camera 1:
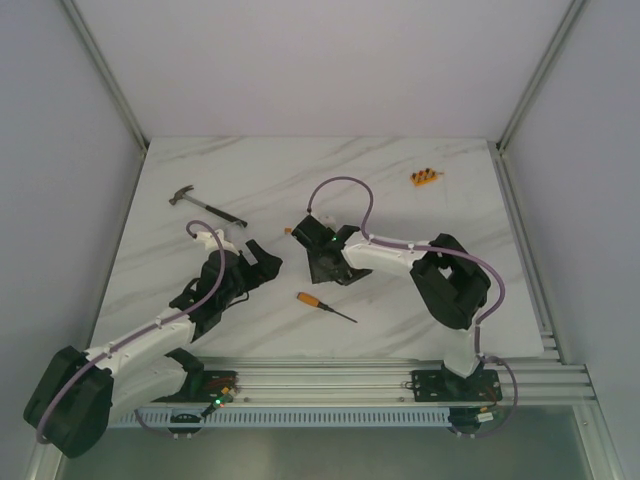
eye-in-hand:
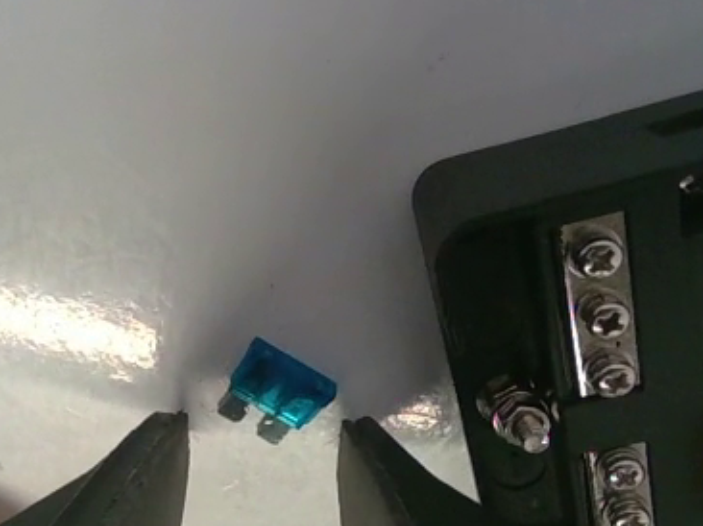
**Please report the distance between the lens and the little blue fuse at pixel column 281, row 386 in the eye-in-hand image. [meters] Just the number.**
0.147

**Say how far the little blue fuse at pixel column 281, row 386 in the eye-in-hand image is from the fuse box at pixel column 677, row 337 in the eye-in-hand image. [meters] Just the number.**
0.069

